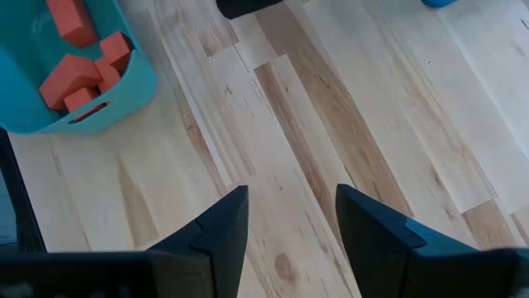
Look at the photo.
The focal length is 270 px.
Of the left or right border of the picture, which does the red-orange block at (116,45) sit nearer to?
Left.
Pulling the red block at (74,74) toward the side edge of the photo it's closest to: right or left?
Left.
